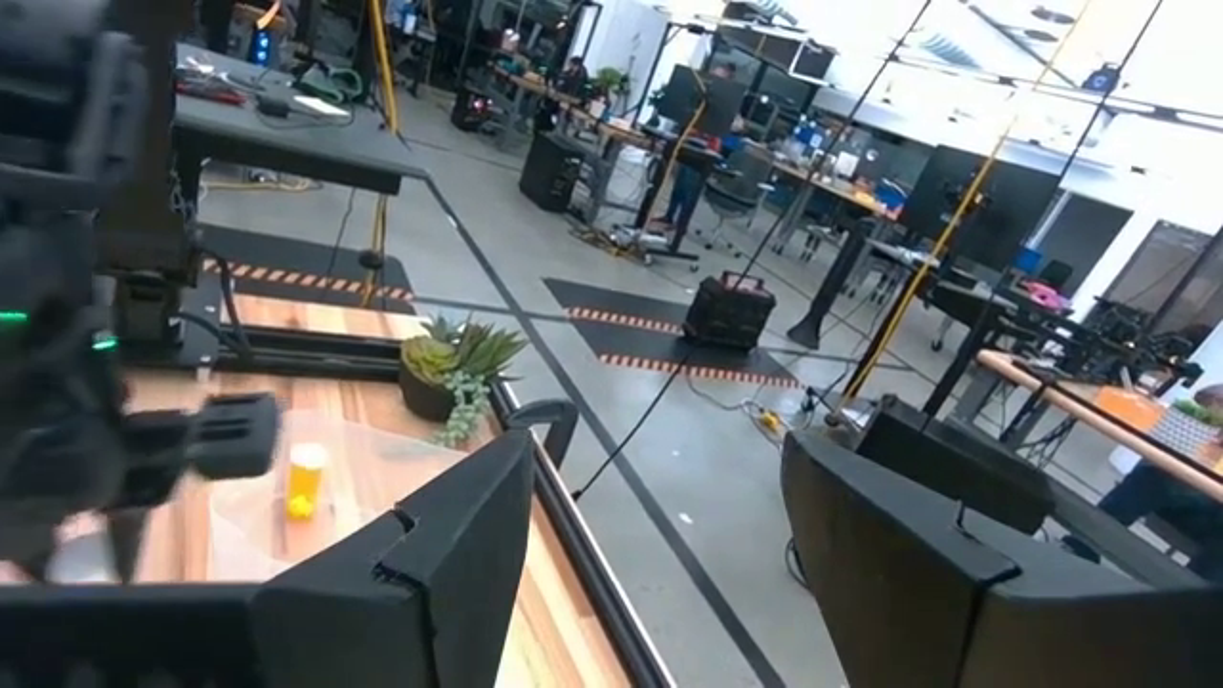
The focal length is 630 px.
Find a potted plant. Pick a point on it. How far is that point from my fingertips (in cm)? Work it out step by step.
Where the fingertips would meet: pixel (666, 453), depth ≈ 10.9 cm
Potted plant: pixel (451, 360), depth ≈ 69.7 cm
Forward = object depth - fingertip depth = 69.7 - 10.9 = 58.8 cm
Right of the fingertips ≈ -18.2 cm
Down from the fingertips ≈ -0.4 cm
Distance = sqrt(forward^2 + right^2 + down^2) = sqrt(58.8^2 + (-18.2)^2 + (-0.4)^2) = 61.6 cm
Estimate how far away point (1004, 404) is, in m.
2.681
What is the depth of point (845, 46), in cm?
491.9
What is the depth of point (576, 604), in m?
0.552
